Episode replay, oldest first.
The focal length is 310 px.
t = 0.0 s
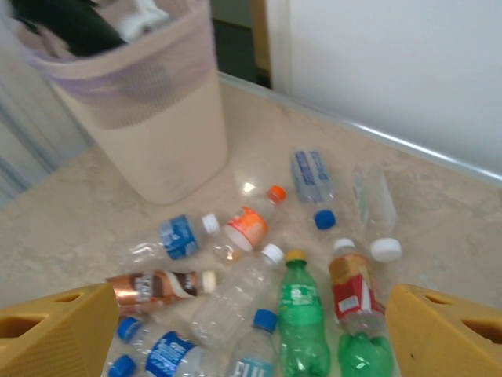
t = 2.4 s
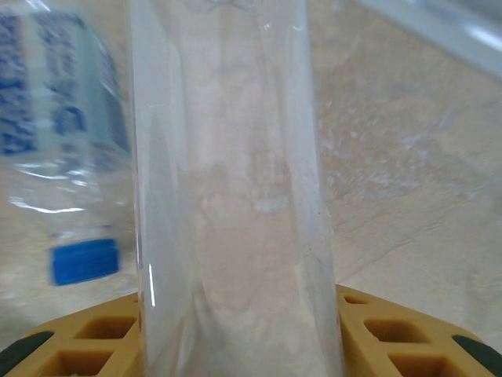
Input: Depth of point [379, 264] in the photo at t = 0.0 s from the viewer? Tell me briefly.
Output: 464 millimetres from the camera.
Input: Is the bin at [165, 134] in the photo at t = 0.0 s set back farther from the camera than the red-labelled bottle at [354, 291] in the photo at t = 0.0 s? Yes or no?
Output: Yes.
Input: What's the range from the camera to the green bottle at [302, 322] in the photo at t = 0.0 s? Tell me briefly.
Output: Roughly 374 millimetres from the viewpoint.
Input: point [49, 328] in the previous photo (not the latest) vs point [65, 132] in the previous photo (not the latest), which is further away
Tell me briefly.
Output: It would be point [65, 132] in the previous photo (not the latest).
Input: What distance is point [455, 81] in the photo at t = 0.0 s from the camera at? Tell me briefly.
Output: Close to 552 millimetres.
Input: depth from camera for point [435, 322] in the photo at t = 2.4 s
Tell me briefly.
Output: About 67 millimetres from the camera.
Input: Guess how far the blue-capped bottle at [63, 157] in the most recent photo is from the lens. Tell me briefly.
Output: Roughly 147 millimetres from the viewpoint.
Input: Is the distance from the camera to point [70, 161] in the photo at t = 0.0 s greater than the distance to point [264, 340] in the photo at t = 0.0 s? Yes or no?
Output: Yes.
